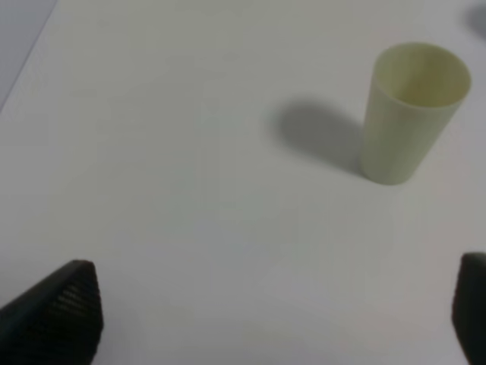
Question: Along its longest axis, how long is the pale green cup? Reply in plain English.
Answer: The actual length of the pale green cup is close to 11 centimetres.

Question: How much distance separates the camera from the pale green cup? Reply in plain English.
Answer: In camera coordinates, the pale green cup has a depth of 30 centimetres.

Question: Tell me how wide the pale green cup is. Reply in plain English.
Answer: A grasp on the pale green cup requires a jaw opening of about 6 centimetres.

